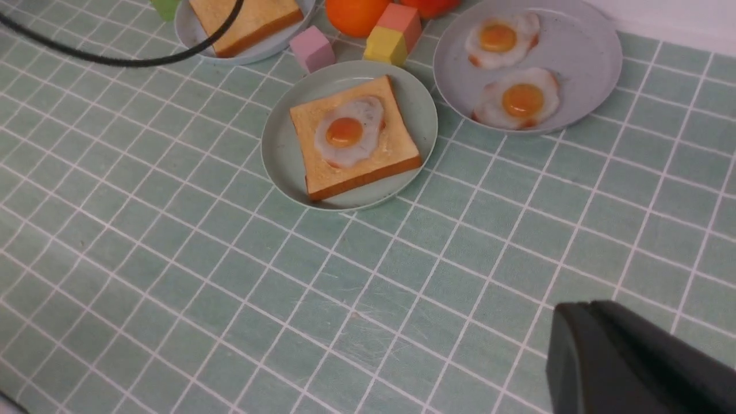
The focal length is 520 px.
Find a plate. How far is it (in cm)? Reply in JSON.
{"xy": [576, 52], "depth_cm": 55.1}
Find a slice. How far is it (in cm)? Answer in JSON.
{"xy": [394, 157], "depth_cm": 51.2}
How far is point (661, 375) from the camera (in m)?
0.085
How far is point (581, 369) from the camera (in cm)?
8.7
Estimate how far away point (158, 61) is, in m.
0.666
